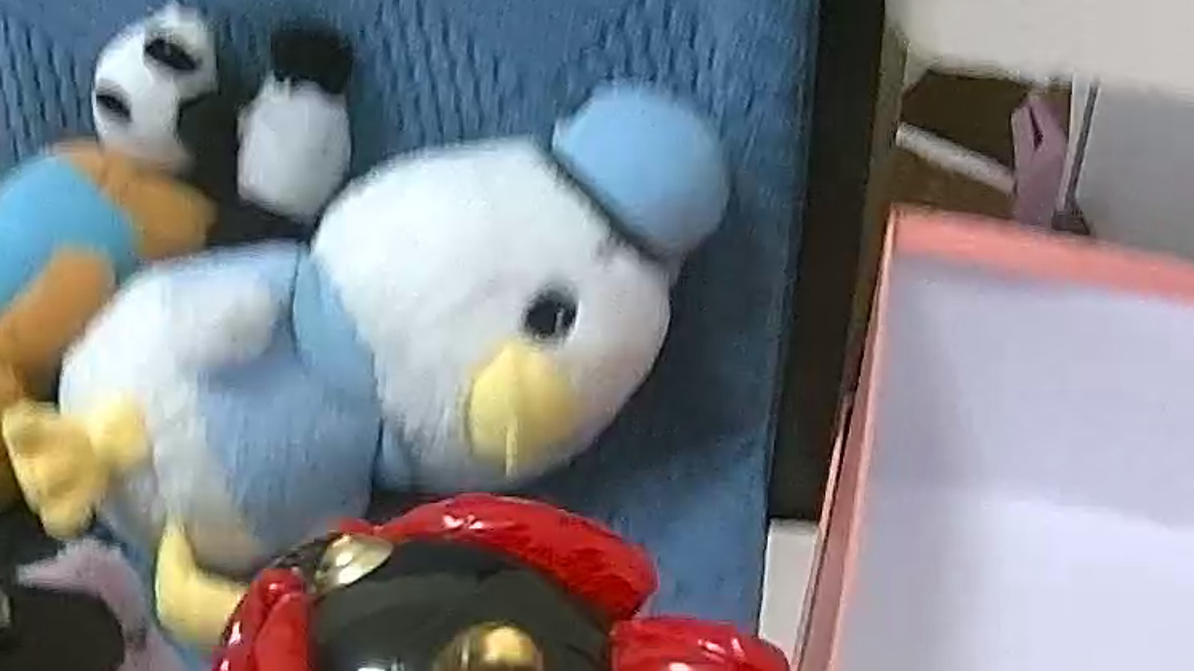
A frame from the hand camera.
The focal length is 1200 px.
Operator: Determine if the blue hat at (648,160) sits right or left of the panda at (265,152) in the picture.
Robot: right
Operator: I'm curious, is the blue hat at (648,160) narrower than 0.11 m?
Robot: yes
